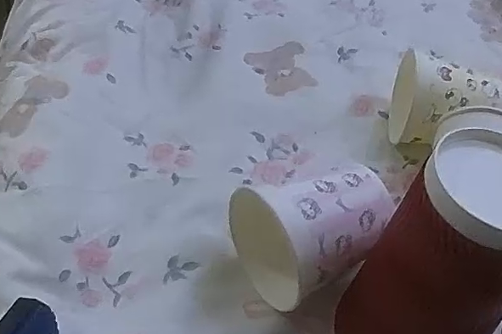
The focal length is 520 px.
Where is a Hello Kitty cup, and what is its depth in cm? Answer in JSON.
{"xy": [300, 233], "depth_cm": 24.4}
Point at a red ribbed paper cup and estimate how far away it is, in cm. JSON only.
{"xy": [475, 221], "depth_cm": 17.5}
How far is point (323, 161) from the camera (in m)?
0.356
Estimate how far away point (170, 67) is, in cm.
40.4
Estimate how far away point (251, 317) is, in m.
0.270
